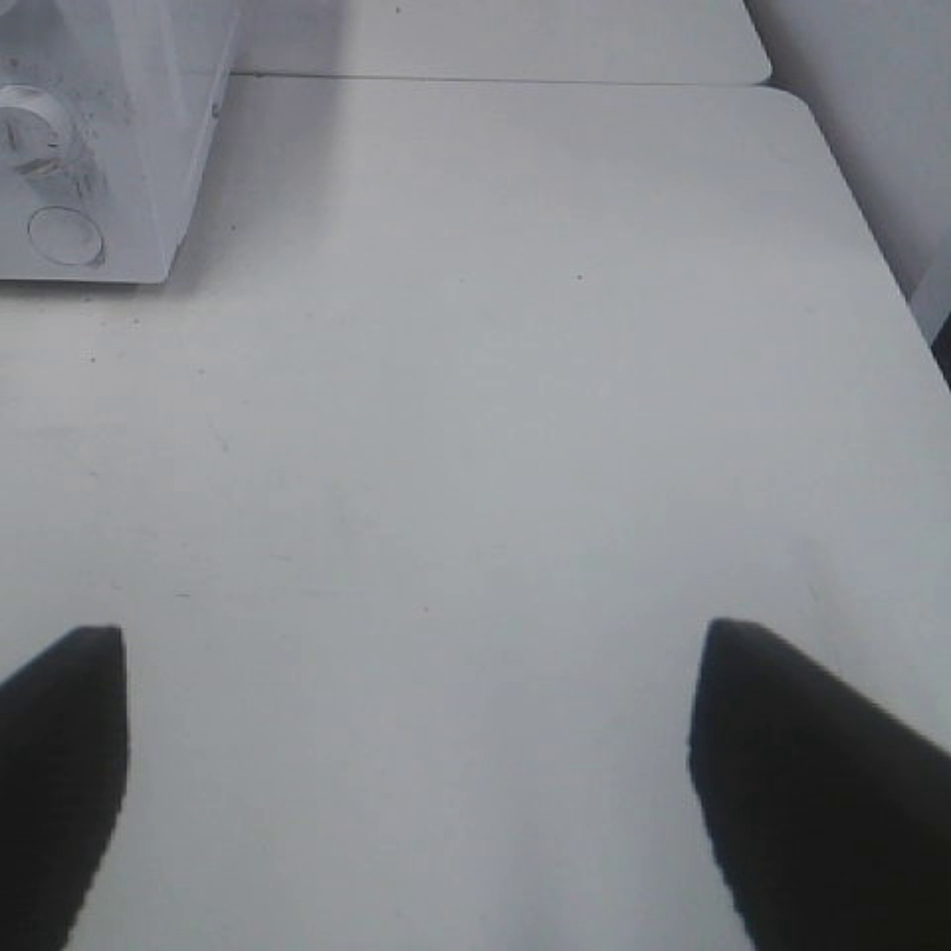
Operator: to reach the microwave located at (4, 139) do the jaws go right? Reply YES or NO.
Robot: NO.
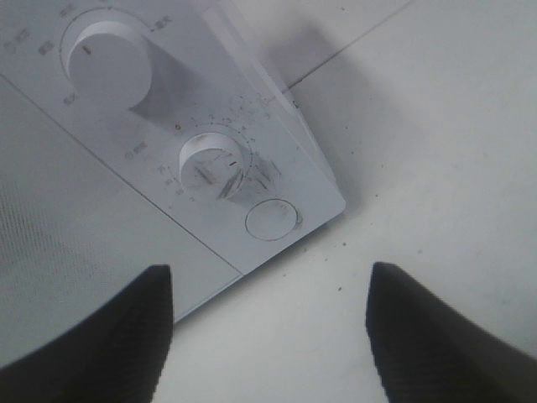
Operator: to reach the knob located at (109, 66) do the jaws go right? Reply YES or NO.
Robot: NO.
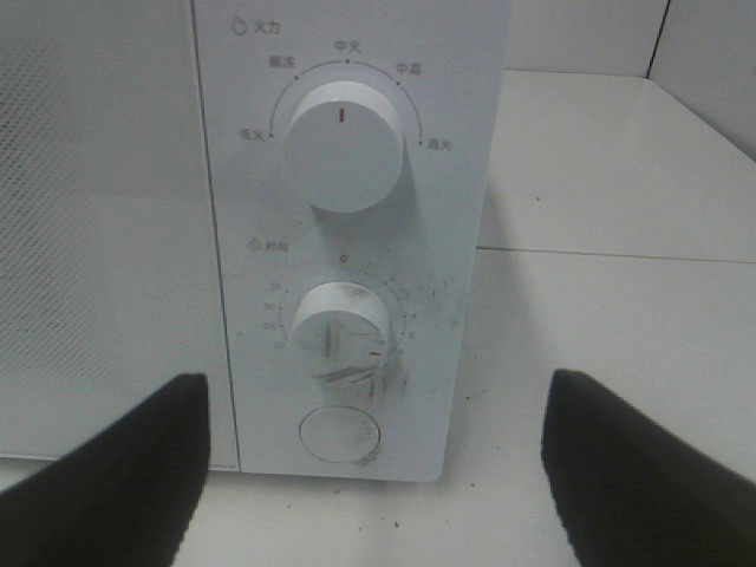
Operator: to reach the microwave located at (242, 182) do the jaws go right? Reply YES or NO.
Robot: NO.
